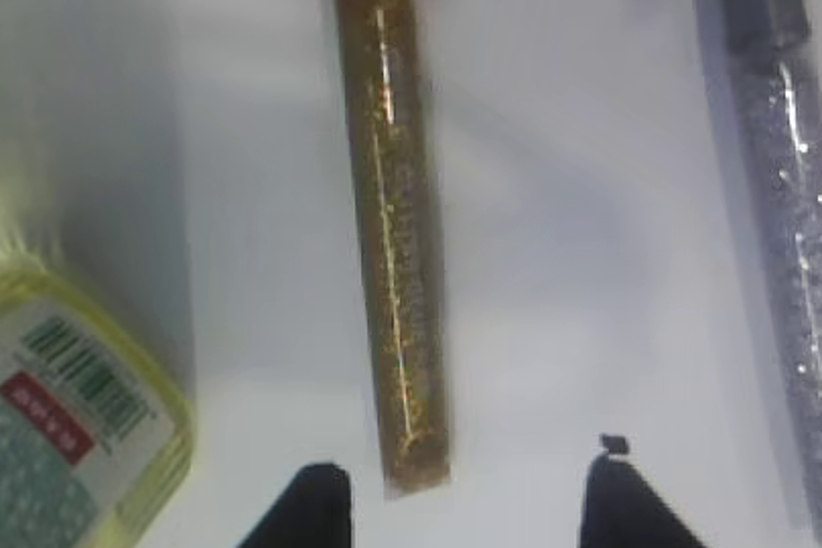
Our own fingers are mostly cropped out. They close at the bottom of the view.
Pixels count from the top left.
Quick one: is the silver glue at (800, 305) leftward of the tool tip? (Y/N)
N
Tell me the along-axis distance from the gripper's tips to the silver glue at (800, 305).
The silver glue at (800, 305): 6.6 centimetres.
